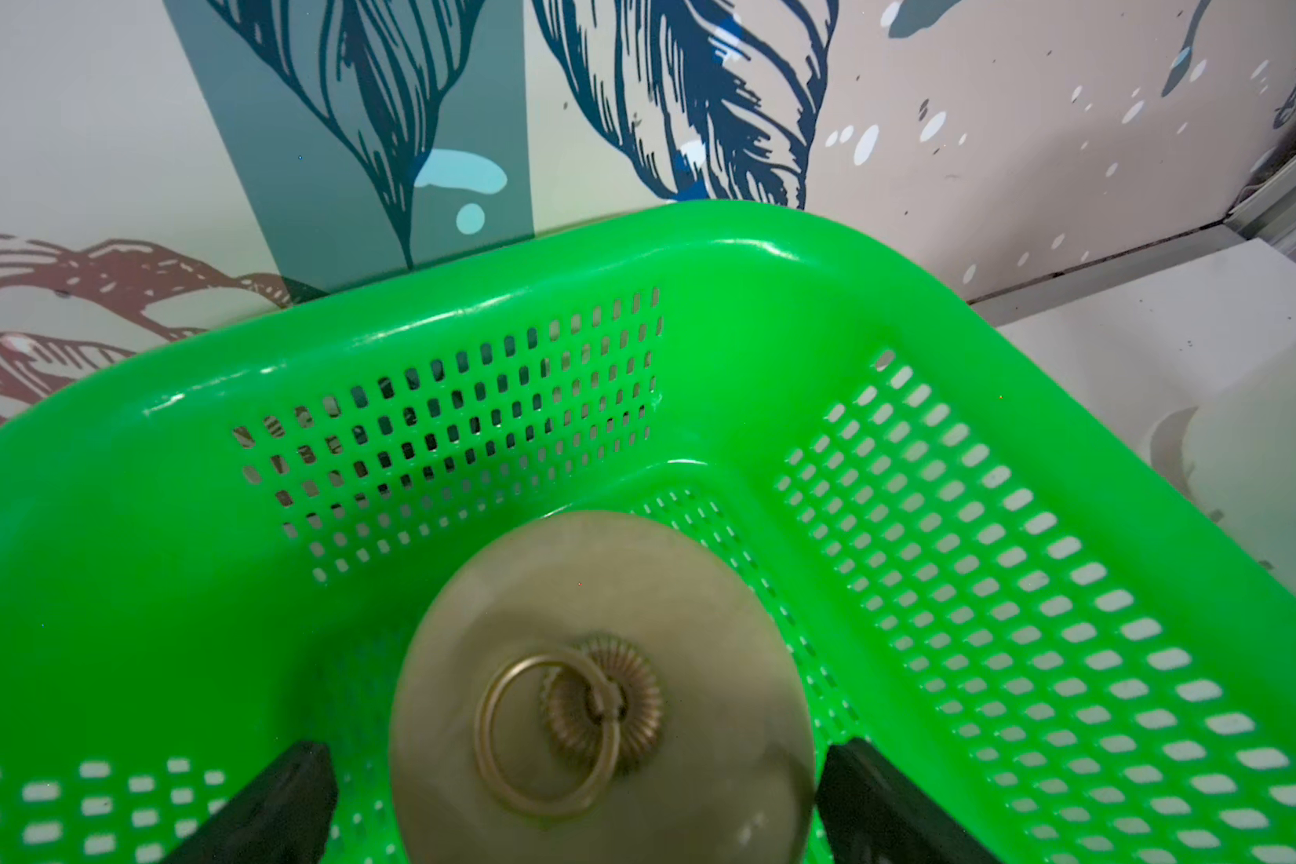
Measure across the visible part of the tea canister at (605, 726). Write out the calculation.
True size ~ 7.8 cm
Edges: (390, 726), (811, 726)
Apparent size = 811 - 390 = 421 px
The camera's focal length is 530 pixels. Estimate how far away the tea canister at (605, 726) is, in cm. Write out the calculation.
Distance = focal length * true size / apparent size = 530 * 7.8 / 421 = 9.8 cm
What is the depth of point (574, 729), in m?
0.09
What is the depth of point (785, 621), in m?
0.20
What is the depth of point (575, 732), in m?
0.09
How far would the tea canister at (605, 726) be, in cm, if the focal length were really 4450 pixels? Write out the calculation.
Distance = focal length * true size / apparent size = 4450 * 7.8 / 421 = 82.4 cm
